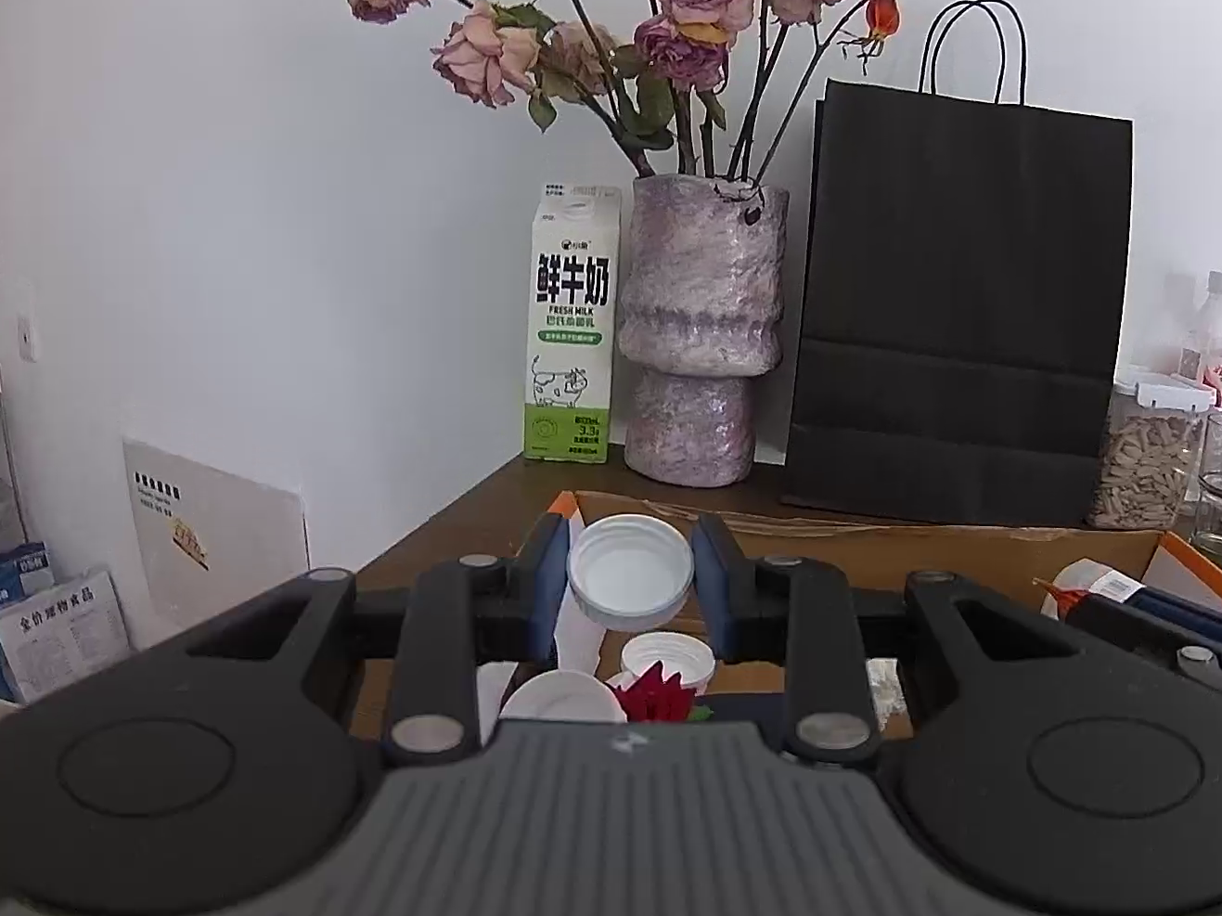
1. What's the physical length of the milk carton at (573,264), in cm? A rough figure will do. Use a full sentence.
From one end to the other, the milk carton at (573,264) is roughly 23 cm.
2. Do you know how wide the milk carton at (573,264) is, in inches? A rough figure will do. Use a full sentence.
A grasp on the milk carton at (573,264) requires a jaw opening of about 3 in.
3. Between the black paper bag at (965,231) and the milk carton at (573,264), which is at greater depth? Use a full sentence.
As for the black paper bag at (965,231) and the milk carton at (573,264), the farther away is the milk carton.
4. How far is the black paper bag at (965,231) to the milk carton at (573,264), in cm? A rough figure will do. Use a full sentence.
The direct distance between the black paper bag at (965,231) and the milk carton at (573,264) works out to 31 cm.
